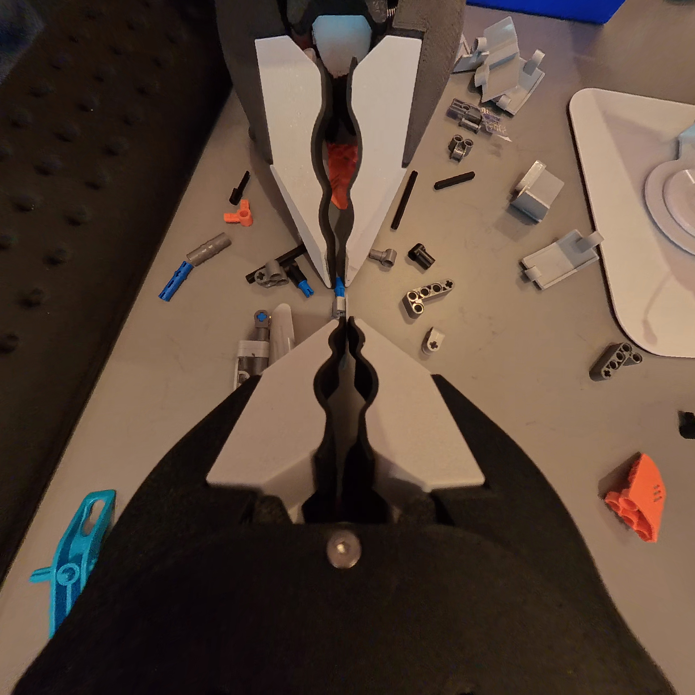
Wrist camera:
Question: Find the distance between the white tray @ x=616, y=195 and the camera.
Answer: 214 millimetres

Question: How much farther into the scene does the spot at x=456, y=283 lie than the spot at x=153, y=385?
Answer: 37 millimetres

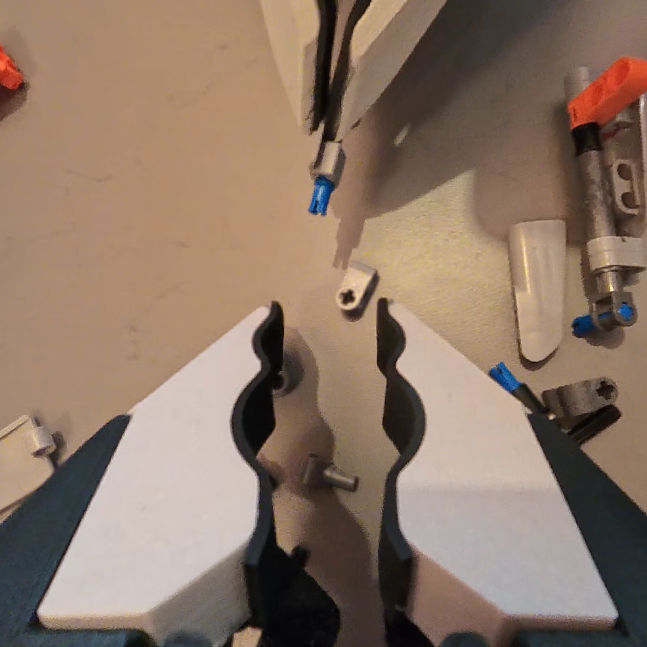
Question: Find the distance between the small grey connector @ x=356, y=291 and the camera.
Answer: 158 millimetres

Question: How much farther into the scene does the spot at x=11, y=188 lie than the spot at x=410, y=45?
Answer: 78 millimetres

